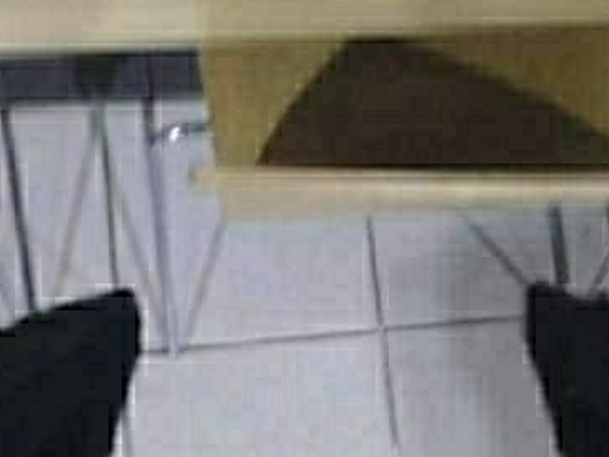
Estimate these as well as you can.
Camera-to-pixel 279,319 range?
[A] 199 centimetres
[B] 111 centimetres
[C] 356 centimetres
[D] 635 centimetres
[B]
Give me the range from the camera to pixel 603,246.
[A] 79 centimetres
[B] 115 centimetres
[B]
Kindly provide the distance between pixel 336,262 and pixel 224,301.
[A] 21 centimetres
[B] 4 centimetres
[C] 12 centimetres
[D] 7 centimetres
[C]
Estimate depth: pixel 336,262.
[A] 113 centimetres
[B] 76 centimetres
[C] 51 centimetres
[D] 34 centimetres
[A]
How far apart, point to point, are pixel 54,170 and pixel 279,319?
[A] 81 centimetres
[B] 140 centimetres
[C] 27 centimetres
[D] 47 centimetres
[C]
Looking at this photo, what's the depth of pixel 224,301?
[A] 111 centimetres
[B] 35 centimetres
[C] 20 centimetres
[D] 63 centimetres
[A]
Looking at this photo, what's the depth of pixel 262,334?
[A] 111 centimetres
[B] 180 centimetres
[A]
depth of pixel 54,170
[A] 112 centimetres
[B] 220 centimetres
[A]
